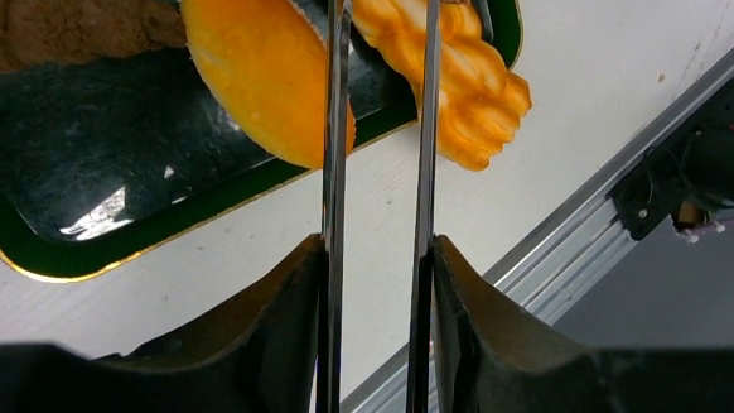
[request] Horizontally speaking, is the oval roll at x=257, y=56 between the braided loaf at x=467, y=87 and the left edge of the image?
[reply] yes
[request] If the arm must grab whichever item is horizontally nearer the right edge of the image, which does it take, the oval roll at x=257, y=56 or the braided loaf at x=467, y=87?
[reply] the braided loaf
